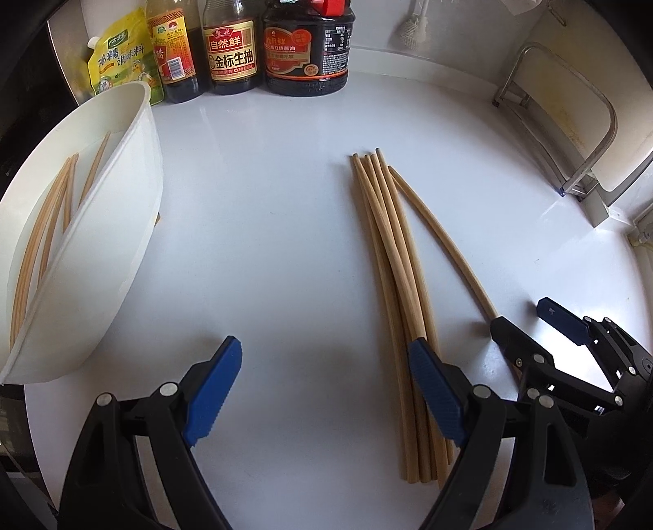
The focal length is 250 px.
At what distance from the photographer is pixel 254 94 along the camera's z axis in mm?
235

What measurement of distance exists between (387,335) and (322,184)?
0.12m

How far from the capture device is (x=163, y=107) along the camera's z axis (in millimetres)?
230

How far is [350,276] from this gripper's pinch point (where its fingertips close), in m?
0.04

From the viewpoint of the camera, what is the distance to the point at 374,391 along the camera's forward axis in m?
0.13

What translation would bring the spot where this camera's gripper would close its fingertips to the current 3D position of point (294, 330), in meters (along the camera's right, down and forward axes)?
(-0.017, -0.002, 0.006)

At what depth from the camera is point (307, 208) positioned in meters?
0.17

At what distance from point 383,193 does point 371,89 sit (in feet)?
0.64

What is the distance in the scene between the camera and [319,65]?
195mm

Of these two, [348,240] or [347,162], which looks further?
[347,162]

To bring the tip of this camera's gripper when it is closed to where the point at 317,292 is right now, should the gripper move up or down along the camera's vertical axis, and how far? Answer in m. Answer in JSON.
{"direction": "up", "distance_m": 0.023}

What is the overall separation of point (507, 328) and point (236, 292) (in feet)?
0.56

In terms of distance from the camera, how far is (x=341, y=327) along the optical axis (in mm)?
139

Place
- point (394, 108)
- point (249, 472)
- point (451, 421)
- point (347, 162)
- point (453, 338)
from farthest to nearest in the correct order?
point (394, 108)
point (347, 162)
point (453, 338)
point (249, 472)
point (451, 421)

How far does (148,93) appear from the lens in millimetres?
106

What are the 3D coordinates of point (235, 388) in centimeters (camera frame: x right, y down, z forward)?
(-5.0, 6.4, 12.1)

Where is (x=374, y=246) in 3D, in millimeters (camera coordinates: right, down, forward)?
(31, -17, 158)

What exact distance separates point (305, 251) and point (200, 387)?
0.339 ft

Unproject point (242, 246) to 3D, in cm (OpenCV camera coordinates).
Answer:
(-5.4, -1.7, 15.5)

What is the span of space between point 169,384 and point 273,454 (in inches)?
2.95

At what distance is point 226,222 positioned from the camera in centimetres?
16.1

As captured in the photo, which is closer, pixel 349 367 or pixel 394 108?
pixel 349 367

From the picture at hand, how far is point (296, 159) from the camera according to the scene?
18.8 centimetres

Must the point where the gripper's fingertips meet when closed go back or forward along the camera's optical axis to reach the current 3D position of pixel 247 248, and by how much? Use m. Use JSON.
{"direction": "forward", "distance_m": 0.024}

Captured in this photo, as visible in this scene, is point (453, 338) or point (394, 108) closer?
point (453, 338)

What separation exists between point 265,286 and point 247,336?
0.103 feet

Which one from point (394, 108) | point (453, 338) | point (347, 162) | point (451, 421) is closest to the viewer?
point (451, 421)
